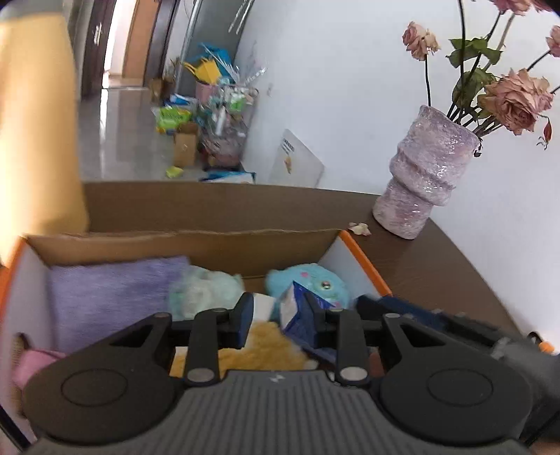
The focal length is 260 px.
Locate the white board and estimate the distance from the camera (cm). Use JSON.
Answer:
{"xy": [297, 159], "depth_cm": 122.1}

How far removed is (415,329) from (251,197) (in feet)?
1.159

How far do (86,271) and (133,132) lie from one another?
259.3 cm

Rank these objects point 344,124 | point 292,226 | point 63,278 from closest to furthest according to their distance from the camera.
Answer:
point 63,278
point 292,226
point 344,124

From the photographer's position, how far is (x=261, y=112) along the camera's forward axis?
1623 millimetres

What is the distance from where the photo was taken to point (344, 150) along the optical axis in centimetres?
95.7

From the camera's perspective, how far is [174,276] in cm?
20.6

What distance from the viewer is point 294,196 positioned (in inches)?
17.88

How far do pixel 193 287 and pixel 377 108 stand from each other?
864mm

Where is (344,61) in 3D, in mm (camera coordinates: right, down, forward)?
(276, -727, 906)

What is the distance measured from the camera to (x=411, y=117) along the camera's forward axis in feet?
2.189

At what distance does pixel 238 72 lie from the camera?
2074 millimetres

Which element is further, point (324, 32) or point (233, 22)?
point (233, 22)

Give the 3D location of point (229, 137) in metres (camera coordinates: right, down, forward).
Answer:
(-0.366, -0.713, 1.822)

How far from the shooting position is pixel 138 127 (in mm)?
2277

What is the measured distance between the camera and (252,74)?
178.7 cm

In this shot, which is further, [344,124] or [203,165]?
[203,165]

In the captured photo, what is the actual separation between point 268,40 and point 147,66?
287.7 cm
